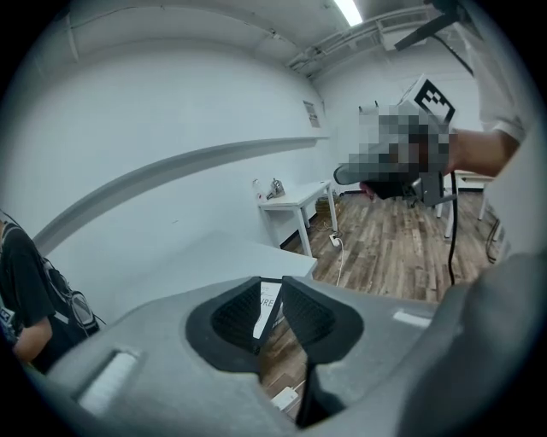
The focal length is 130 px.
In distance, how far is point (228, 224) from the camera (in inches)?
50.21

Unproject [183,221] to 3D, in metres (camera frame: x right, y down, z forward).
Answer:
(-0.782, 0.047, 0.989)

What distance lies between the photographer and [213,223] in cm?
117.0

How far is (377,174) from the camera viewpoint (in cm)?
13.2

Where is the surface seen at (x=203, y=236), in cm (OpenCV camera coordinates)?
(-62.6, 18.8, 107.3)

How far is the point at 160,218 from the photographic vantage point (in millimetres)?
859

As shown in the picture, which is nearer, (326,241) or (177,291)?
(177,291)

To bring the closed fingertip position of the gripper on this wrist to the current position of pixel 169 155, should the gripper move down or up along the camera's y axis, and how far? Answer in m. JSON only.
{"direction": "up", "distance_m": 0.511}

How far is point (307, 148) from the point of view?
2160 millimetres

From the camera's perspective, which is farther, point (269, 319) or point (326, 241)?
point (326, 241)

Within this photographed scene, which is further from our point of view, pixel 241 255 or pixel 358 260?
pixel 358 260

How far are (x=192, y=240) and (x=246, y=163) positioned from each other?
3.209ft

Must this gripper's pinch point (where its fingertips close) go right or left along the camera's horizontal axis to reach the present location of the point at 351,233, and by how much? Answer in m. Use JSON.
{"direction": "right", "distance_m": 1.072}

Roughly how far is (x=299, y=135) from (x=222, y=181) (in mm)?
1421

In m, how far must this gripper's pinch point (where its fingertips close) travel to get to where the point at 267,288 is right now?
0.319

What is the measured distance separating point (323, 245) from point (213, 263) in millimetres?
1398

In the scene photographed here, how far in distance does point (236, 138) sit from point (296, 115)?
1.275m

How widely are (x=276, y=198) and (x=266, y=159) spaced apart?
0.532 meters

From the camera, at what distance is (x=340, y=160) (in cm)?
276.0

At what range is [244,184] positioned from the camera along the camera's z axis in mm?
1381

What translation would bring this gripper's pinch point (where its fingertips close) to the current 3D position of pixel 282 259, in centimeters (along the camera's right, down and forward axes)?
(2.8, 12.2, 38.8)

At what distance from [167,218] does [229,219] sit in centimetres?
57.3

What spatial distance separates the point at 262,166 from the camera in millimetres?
1528

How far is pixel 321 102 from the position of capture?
235.4 centimetres

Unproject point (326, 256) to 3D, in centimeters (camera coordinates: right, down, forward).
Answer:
(62.1, 47.2, 140.0)

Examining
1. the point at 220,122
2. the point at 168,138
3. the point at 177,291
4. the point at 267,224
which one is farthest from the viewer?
the point at 267,224

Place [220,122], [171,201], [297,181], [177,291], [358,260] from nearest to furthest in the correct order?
[177,291] < [171,201] < [220,122] < [358,260] < [297,181]
